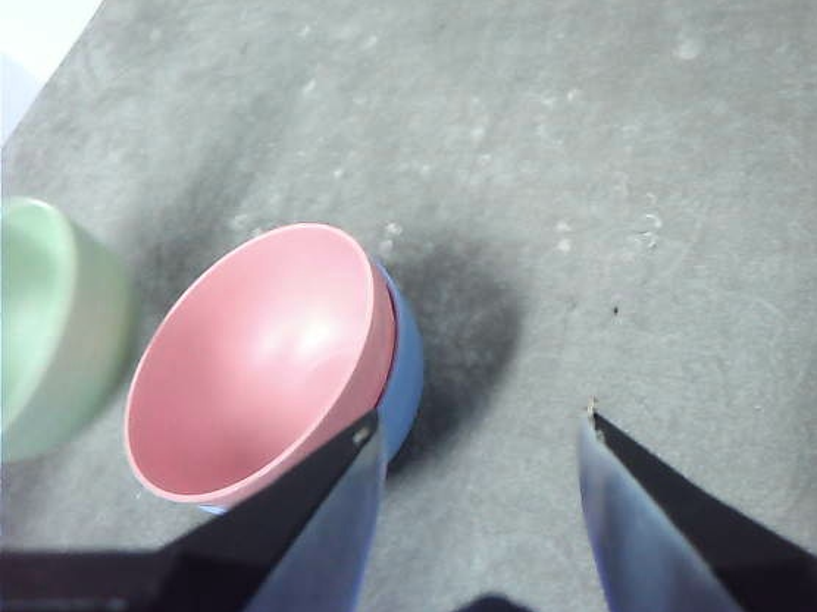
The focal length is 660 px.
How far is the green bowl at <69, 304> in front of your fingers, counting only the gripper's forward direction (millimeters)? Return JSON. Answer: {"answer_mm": 186}
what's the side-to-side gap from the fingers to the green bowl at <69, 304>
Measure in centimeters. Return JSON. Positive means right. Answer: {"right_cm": -20.0}
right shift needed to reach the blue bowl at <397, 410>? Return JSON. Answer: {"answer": false}
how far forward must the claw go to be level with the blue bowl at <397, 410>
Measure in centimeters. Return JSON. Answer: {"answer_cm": 15.5}
